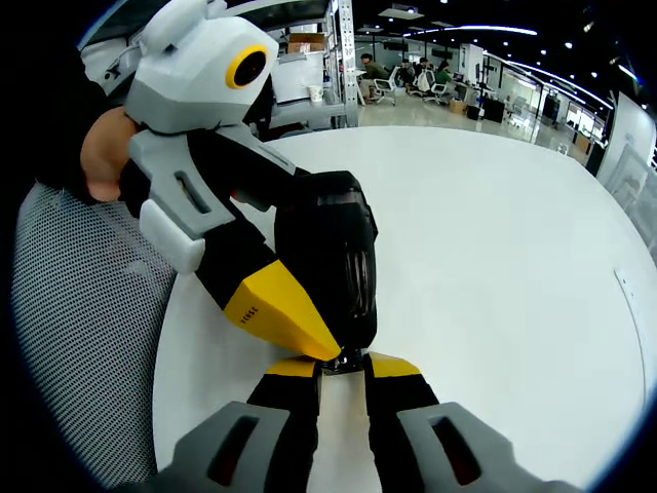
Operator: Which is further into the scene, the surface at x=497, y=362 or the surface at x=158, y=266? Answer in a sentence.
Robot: The surface at x=158, y=266 is deeper.
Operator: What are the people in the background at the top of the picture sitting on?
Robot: Office chairs
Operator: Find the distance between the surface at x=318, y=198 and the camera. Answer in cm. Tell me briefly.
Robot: 9.4 cm.
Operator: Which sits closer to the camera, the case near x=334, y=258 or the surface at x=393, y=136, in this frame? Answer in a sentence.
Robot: The closer one is the case near x=334, y=258.
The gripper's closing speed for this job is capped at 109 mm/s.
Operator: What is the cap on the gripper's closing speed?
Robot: 109 mm/s
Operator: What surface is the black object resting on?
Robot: A white tabletop
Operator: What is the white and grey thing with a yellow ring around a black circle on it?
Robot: A hand-held gripper device
